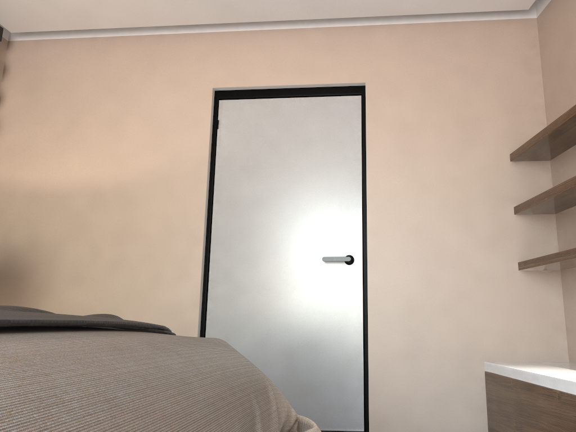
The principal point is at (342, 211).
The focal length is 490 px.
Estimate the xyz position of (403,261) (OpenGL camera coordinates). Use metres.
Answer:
(0.36, -0.30, -2.90)

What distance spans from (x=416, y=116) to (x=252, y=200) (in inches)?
45.3

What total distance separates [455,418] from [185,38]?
2904 mm

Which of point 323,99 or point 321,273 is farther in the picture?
point 323,99

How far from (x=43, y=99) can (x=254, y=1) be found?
159cm

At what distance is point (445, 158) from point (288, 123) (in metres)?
1.02

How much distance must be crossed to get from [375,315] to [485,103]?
4.81 feet

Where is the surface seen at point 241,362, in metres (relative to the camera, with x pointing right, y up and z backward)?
(-0.24, -0.36, -1.17)

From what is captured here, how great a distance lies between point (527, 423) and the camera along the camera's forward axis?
7.30ft

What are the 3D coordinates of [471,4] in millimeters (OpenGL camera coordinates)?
(794, 1265, -3033)

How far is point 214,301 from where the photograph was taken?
118 inches

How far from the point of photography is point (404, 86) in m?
3.13

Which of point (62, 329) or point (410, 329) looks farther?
point (410, 329)

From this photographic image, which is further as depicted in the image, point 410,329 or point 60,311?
point 60,311

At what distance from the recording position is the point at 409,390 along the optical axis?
2745mm

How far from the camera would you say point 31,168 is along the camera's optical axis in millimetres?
3212

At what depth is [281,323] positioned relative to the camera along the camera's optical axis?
9.61 ft

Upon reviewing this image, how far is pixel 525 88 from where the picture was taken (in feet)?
10.1

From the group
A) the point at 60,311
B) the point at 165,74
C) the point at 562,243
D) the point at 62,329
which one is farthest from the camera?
the point at 165,74

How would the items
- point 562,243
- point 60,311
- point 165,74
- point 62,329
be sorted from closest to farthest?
1. point 62,329
2. point 562,243
3. point 60,311
4. point 165,74

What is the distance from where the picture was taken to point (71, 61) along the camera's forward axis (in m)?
3.36

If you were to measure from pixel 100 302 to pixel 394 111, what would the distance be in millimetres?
2143

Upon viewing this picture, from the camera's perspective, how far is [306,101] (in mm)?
3223
